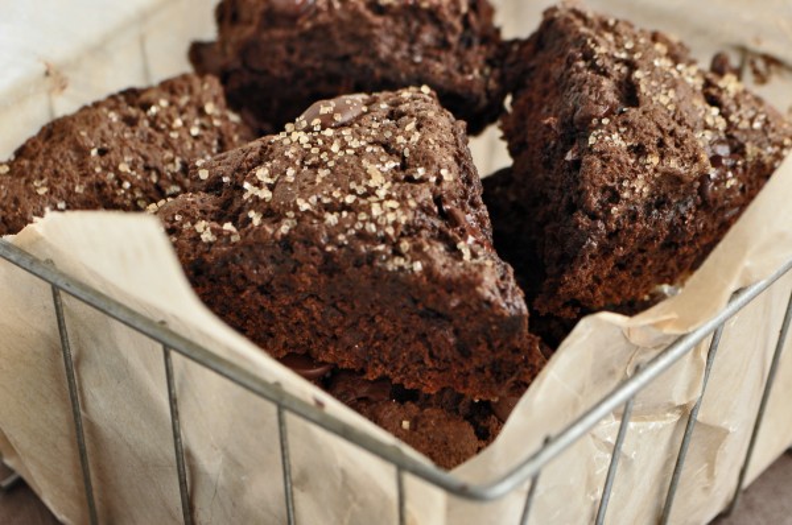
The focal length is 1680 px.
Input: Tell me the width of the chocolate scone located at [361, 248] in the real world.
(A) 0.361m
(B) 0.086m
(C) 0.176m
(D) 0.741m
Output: B
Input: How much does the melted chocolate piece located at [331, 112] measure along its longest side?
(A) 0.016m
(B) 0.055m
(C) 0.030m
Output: A
